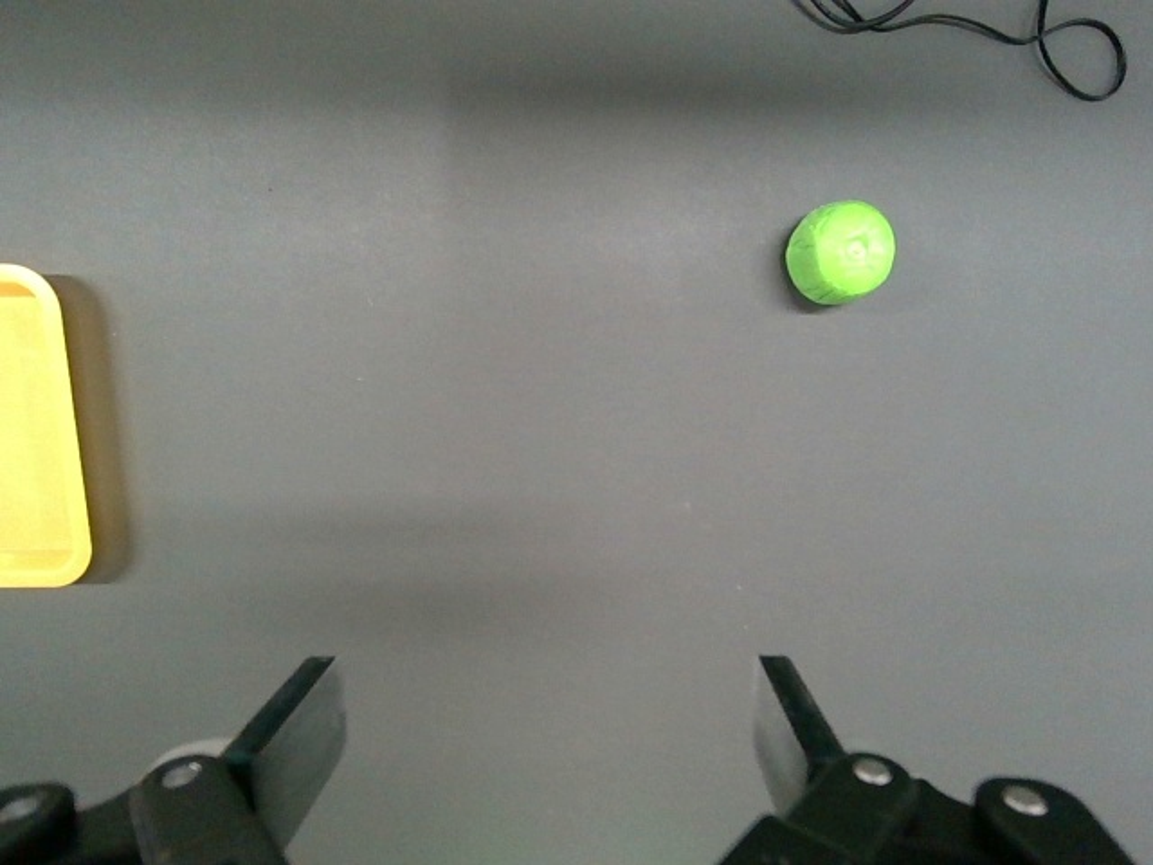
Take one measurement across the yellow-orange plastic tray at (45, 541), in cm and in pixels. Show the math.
True size ≈ 25.4 cm
Opposite edges: (45, 282), (45, 586)
Size in the image = 586 − 282 = 304 px
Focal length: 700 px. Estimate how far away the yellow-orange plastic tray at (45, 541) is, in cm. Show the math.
Depth = focal length × true size ÷ size in the image = 700 × 25.4 ÷ 304 = 58.5 cm
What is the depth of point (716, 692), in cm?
61.7
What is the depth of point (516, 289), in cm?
56.0
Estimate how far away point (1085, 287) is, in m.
0.553
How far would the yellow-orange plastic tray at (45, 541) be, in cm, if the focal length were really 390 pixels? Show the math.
Depth = focal length × true size ÷ size in the image = 390 × 25.4 ÷ 304 = 32.6 cm
